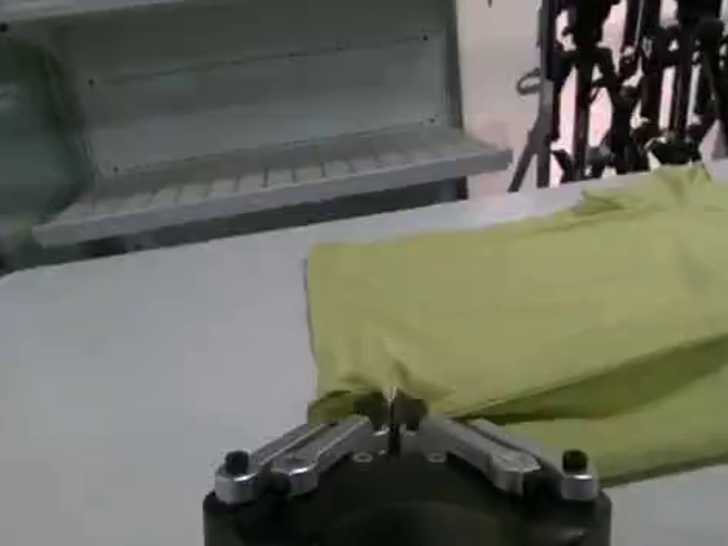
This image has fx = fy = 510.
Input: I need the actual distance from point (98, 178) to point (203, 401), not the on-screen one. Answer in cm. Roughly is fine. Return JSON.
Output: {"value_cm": 110}
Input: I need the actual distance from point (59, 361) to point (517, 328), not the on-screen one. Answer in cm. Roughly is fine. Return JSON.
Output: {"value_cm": 31}
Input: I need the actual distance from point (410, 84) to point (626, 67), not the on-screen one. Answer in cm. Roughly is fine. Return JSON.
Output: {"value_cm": 48}
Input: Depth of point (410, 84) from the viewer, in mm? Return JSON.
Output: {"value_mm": 1271}
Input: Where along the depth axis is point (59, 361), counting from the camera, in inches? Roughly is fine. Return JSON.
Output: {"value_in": 14}
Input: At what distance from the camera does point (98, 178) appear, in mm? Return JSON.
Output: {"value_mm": 1206}
